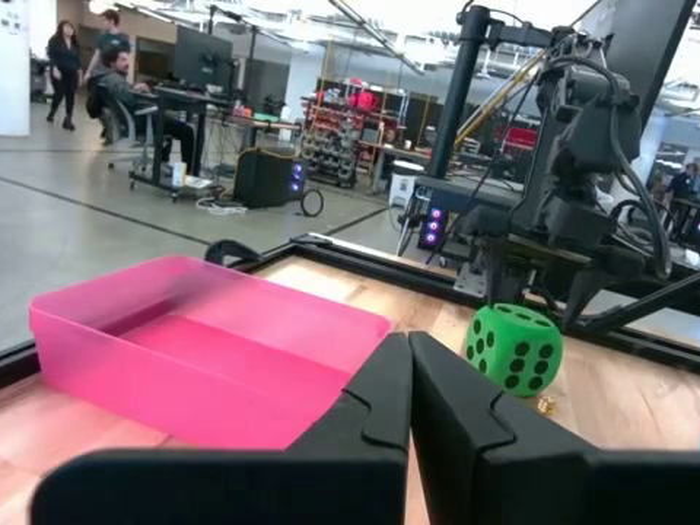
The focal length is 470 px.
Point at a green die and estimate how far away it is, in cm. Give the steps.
Position in the image: (515, 337)
Endpoints: (469, 325), (558, 369)
Size in pixels = sqrt((558 - 469)^2 + (369 - 325)^2) = 99 px
Physical size ≈ 9.8 cm
Distance = focal length * physical size / size in pixels = 470 * 9.8 / 99 = 46.5 cm
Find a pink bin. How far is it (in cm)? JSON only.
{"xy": [213, 355], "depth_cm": 46.1}
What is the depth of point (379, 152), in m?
5.053
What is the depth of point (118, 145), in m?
5.465
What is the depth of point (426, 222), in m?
1.202
